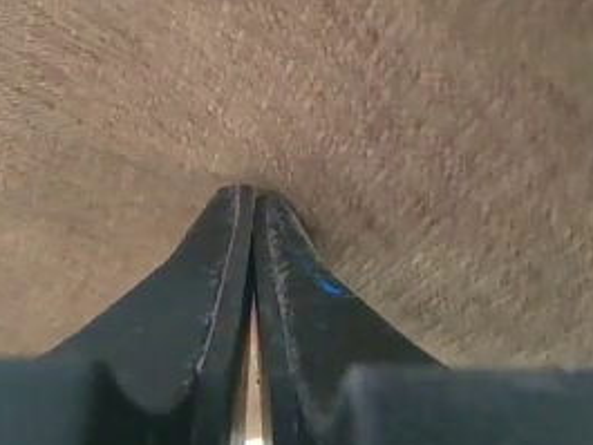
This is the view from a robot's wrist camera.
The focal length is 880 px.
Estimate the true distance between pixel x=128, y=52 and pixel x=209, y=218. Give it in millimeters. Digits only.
34
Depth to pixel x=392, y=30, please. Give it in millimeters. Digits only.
128
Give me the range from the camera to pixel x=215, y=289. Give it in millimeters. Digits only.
97
